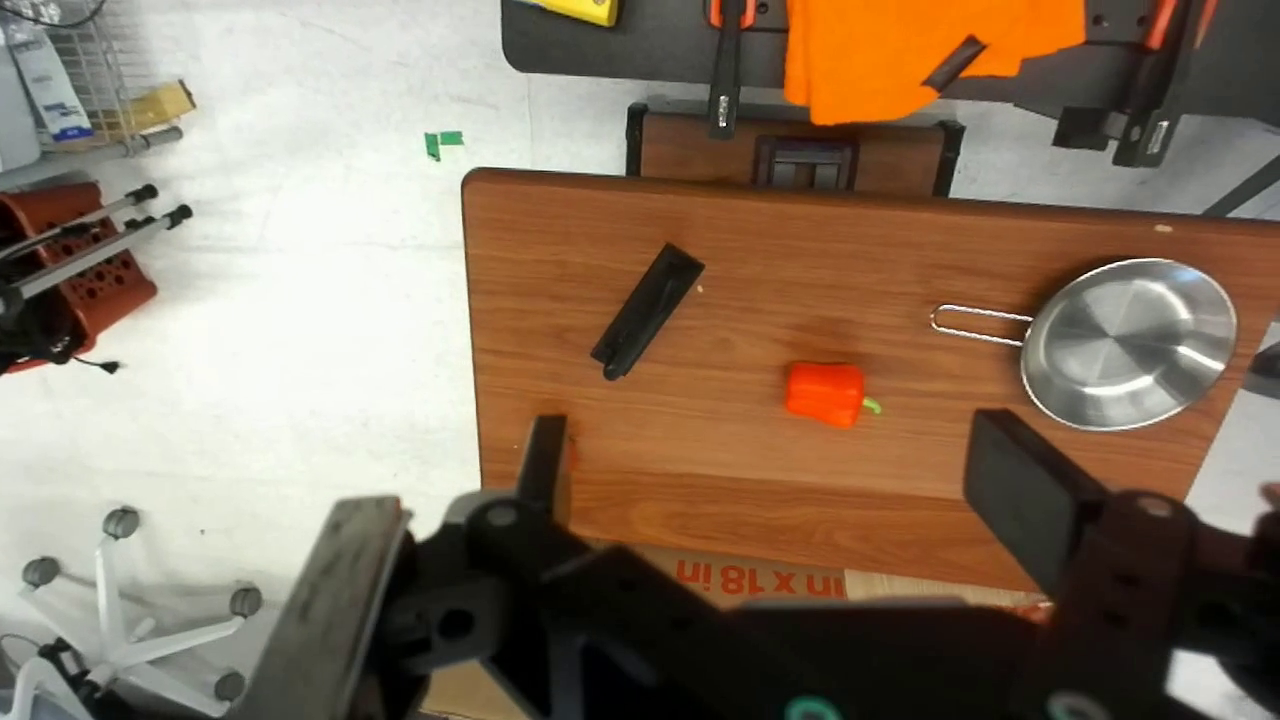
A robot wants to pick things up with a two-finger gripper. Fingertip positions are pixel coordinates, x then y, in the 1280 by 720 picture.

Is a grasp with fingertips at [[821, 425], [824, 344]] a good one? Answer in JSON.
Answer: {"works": true}

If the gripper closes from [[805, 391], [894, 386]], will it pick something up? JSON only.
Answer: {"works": false, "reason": "finger_hits_object"}

